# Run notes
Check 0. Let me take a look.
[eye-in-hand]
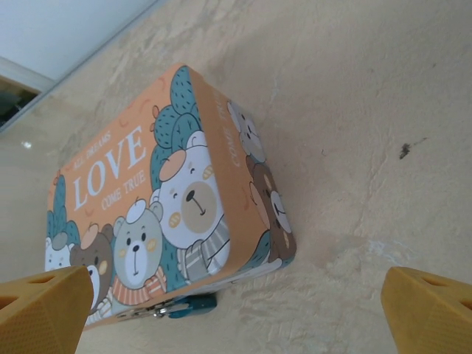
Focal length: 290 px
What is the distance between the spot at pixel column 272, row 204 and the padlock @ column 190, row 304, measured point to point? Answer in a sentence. The distance from the spot at pixel column 272, row 204 to the padlock @ column 190, row 304 is 8.7 cm.
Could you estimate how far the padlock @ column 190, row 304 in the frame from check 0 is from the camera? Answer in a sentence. The scene depth at the padlock @ column 190, row 304 in the frame from check 0 is 19.2 cm.
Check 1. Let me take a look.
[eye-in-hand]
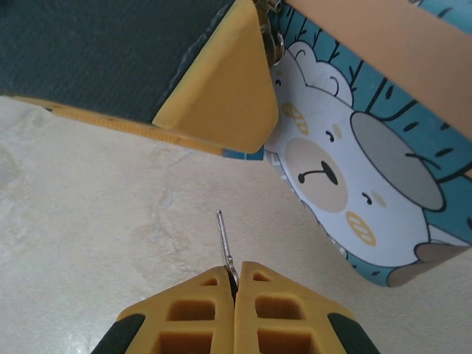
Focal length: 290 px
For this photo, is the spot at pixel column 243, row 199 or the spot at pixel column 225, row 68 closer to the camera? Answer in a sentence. Depth-wise, of the spot at pixel column 243, row 199 and the spot at pixel column 225, row 68, the nearer is the spot at pixel column 225, row 68.
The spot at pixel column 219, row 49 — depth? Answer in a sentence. In camera coordinates, the spot at pixel column 219, row 49 has a depth of 6.1 cm.
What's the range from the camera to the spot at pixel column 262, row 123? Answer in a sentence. Measured from the camera, the spot at pixel column 262, row 123 is 8.3 cm away.
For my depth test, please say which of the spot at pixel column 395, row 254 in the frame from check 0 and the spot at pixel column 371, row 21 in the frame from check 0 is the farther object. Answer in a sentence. Comparing how far the spot at pixel column 395, row 254 in the frame from check 0 and the spot at pixel column 371, row 21 in the frame from check 0 are from the camera, the farther is the spot at pixel column 371, row 21 in the frame from check 0.
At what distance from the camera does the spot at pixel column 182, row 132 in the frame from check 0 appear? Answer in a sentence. In camera coordinates, the spot at pixel column 182, row 132 in the frame from check 0 has a depth of 15.9 cm.
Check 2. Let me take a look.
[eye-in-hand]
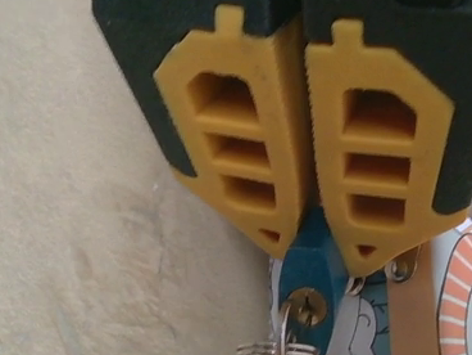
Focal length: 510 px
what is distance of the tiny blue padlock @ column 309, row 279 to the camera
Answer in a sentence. Seen from the camera, the tiny blue padlock @ column 309, row 279 lies at a depth of 9.4 cm.
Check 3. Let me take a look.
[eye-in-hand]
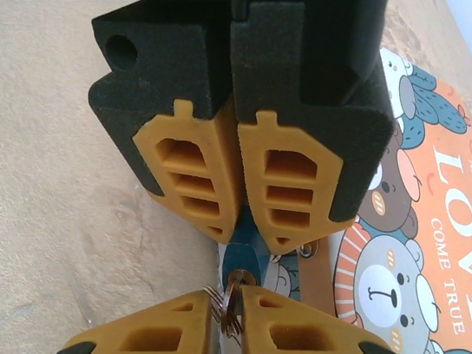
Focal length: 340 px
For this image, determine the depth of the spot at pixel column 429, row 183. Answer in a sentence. The spot at pixel column 429, row 183 is at a depth of 15.6 cm.
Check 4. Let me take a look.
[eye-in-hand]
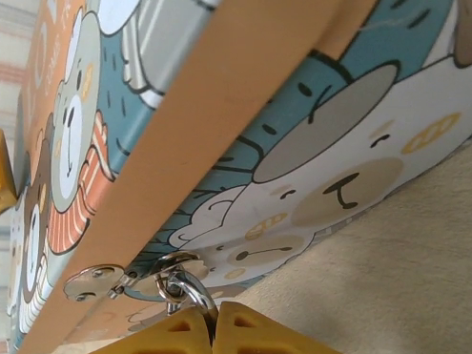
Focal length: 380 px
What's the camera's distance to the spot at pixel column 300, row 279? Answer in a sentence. The distance between the lens and the spot at pixel column 300, row 279 is 11.9 cm.
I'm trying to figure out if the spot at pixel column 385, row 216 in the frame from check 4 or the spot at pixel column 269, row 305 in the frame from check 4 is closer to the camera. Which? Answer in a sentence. Looking at the spot at pixel column 385, row 216 in the frame from check 4 and the spot at pixel column 269, row 305 in the frame from check 4, what sits nearer the lens is the spot at pixel column 385, row 216 in the frame from check 4.
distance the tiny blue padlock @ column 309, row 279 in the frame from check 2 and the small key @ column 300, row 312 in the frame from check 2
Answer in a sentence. Measured in 3D, the distance from the tiny blue padlock @ column 309, row 279 in the frame from check 2 to the small key @ column 300, row 312 in the frame from check 2 is 0.7 cm.
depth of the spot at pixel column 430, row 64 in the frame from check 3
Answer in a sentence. Looking through the camera, the spot at pixel column 430, row 64 in the frame from check 3 is about 36.3 cm away.
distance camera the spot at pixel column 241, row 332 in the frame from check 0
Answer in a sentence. From where the picture was taken, the spot at pixel column 241, row 332 in the frame from check 0 is about 19.1 cm away.
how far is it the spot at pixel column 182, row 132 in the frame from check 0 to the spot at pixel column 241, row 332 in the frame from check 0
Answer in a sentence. The distance of the spot at pixel column 182, row 132 in the frame from check 0 from the spot at pixel column 241, row 332 in the frame from check 0 is about 13.6 cm.
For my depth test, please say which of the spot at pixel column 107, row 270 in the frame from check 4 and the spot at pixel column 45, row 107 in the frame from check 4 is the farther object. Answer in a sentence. Of the spot at pixel column 107, row 270 in the frame from check 4 and the spot at pixel column 45, row 107 in the frame from check 4, the one farther from the camera is the spot at pixel column 45, row 107 in the frame from check 4.
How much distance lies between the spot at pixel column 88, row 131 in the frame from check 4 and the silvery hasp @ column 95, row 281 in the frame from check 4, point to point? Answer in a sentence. Going straight from the spot at pixel column 88, row 131 in the frame from check 4 to the silvery hasp @ column 95, row 281 in the frame from check 4 covers 3.8 cm.
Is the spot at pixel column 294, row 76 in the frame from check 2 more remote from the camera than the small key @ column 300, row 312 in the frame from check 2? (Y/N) N.
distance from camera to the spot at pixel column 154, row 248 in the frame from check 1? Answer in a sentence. The spot at pixel column 154, row 248 in the frame from check 1 is at a depth of 17.2 cm.
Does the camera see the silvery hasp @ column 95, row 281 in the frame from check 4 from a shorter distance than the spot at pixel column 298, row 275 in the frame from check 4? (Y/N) Y.
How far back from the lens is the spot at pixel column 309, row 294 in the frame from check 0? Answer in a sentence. Measured from the camera, the spot at pixel column 309, row 294 in the frame from check 0 is 17.1 cm away.
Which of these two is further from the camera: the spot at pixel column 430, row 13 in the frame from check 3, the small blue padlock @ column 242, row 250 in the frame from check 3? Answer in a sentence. Between the spot at pixel column 430, row 13 in the frame from check 3 and the small blue padlock @ column 242, row 250 in the frame from check 3, the more distant from the lens is the spot at pixel column 430, row 13 in the frame from check 3.
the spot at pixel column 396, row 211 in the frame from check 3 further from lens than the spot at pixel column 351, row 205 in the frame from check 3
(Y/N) Y.
